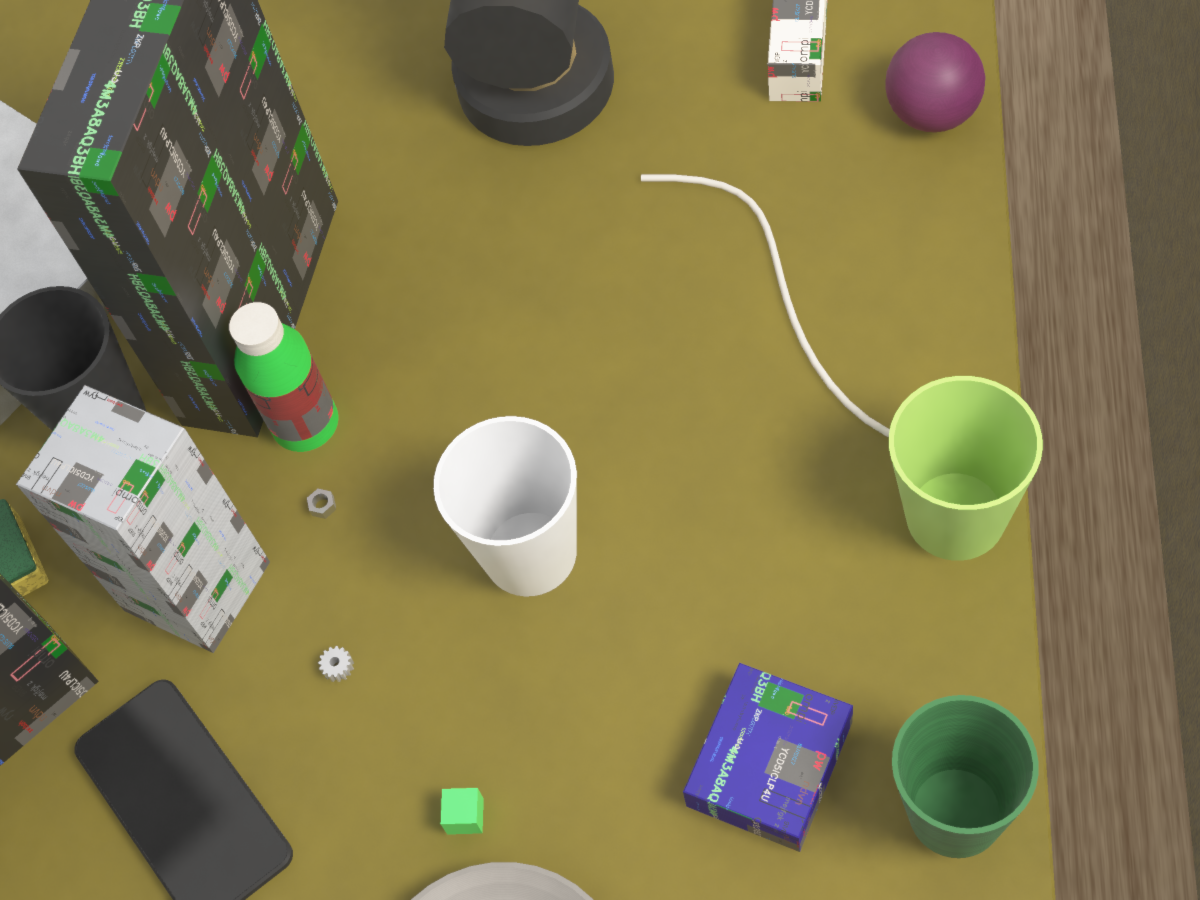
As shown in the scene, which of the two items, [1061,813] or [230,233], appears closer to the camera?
[230,233]

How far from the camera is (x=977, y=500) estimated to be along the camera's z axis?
46.14 inches

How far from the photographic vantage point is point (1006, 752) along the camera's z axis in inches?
41.14

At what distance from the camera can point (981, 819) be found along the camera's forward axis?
1080 millimetres

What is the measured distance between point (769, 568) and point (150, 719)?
0.390 m

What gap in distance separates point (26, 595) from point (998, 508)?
613mm

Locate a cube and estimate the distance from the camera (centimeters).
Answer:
(462, 811), 109.8 centimeters

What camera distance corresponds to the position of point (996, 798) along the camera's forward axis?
42.69 inches

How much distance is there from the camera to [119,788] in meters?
1.142

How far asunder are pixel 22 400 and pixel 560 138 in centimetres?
41.1

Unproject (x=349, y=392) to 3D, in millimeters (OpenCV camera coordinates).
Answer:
(-166, -38, 1263)

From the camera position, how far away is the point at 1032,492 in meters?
2.079

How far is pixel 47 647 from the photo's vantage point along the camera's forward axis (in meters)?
1.120

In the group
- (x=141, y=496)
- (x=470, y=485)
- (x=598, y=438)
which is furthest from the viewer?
(x=598, y=438)

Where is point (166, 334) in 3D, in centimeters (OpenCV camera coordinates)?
(-26.2, -7.0, 114.7)

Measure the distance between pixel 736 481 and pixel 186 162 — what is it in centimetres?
38.9

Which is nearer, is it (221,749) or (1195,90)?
(221,749)

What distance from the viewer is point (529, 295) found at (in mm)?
1283
